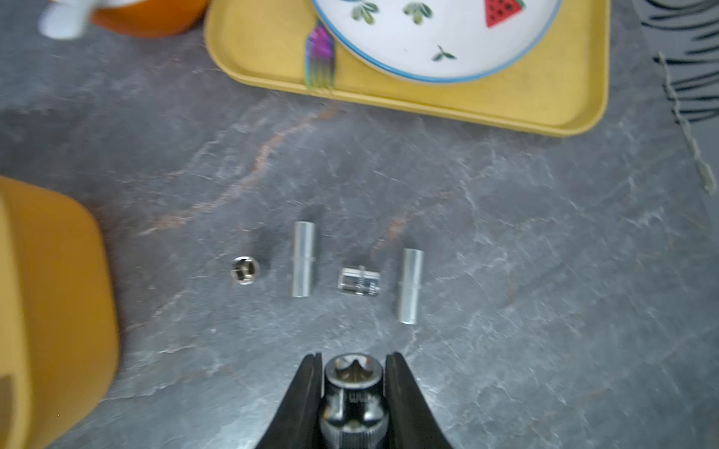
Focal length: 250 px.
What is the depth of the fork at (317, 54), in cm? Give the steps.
True size ≈ 2.4 cm
Edge pixels: (304, 54), (335, 54)
Size in pixels = 335 - 304 = 31 px
Distance = focal length × true size / size in pixels = 250 × 2.4 / 31 = 19.4 cm
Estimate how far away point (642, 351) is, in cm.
19.2
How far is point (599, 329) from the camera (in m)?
0.192
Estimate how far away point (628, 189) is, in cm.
20.4
